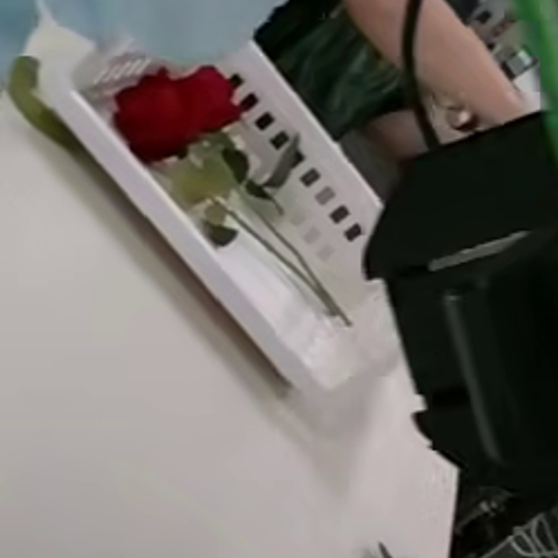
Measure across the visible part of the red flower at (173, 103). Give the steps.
True size: about 6.8 cm
Opposite edges: (154, 71), (196, 140)
Size in pixels = sqrt((196 - 154)^2 + (140 - 71)^2) = 81 px
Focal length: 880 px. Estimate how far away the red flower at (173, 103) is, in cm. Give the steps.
Depth = focal length * true size / size in pixels = 880 * 6.8 / 81 = 73.9 cm
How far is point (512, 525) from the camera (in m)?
1.26
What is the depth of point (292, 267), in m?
0.90
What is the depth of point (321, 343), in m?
0.86
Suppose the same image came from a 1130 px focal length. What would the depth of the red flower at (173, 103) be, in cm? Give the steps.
Depth = focal length * true size / size in pixels = 1130 * 6.8 / 81 = 94.9 cm
